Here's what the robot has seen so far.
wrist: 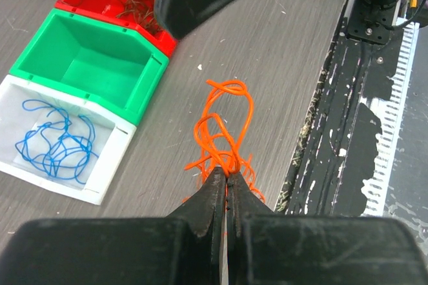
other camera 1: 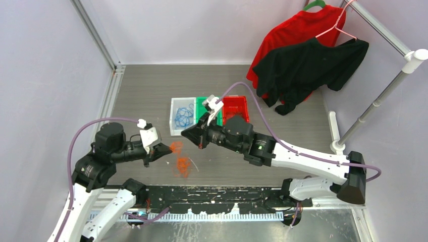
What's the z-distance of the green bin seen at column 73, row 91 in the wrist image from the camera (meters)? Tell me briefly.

Maybe 0.368 m.

